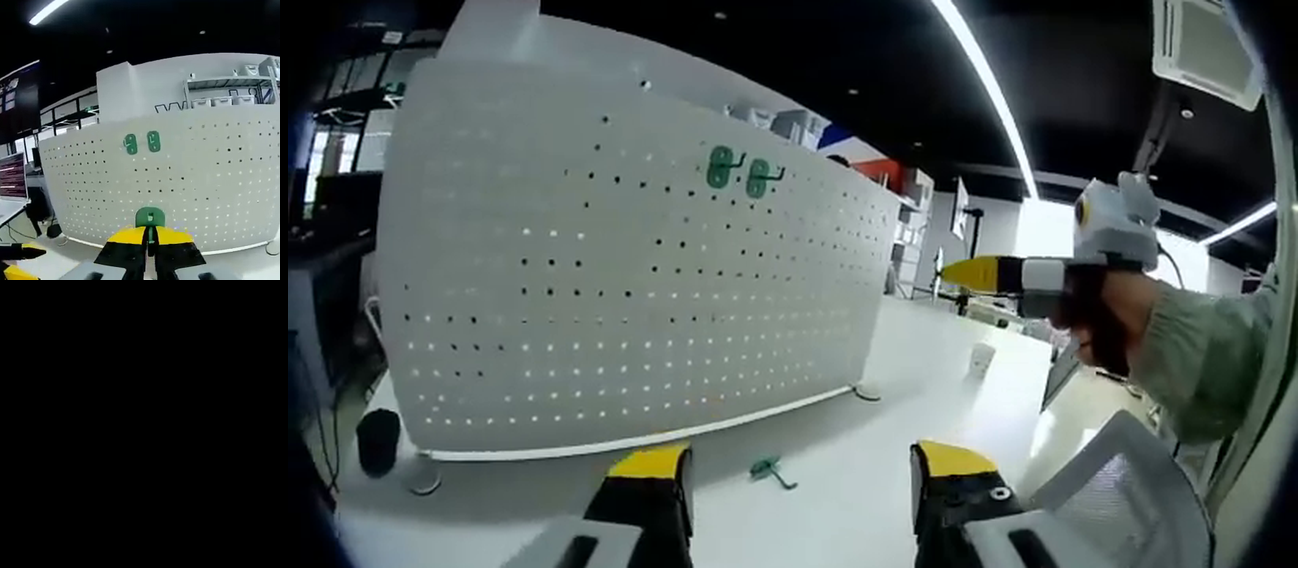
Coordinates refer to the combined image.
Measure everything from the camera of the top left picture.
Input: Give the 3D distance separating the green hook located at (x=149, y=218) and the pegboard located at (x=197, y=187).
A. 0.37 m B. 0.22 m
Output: B. 0.22 m
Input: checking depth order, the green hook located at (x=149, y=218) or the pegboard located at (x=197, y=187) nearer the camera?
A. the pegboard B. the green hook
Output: B. the green hook
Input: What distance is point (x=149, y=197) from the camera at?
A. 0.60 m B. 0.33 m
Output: B. 0.33 m
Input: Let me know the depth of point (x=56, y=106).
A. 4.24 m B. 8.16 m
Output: A. 4.24 m
